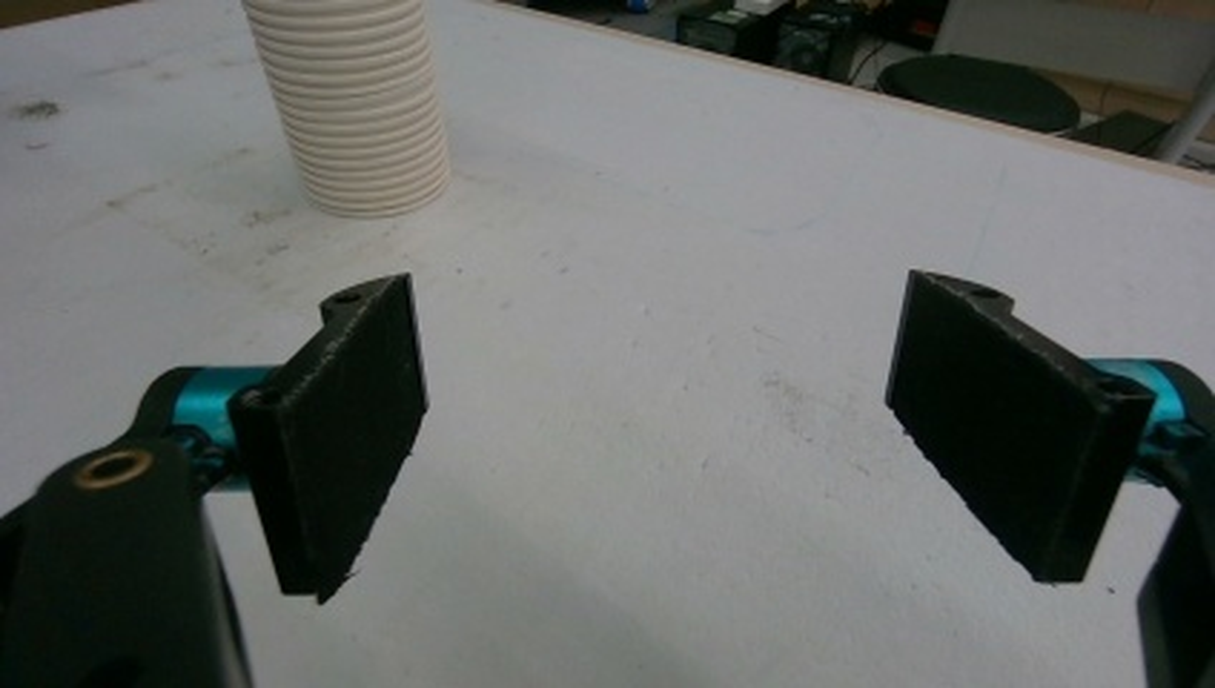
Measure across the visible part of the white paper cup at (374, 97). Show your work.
Physical size ≈ 6.5 cm
Opposite edges: (281, 114), (433, 87)
Size in the image = √((433 - 281)² + (114 - 87)²) = 154 px
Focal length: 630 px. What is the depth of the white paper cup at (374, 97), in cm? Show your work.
Depth = focal length · physical size / size in the image = 630 · 6.5 / 154 = 26.6 cm
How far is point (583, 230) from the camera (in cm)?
28.9
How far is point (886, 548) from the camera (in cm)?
17.5
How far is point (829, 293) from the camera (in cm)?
25.9
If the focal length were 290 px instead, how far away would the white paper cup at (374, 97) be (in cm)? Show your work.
Depth = focal length · physical size / size in the image = 290 · 6.5 / 154 = 12.2 cm
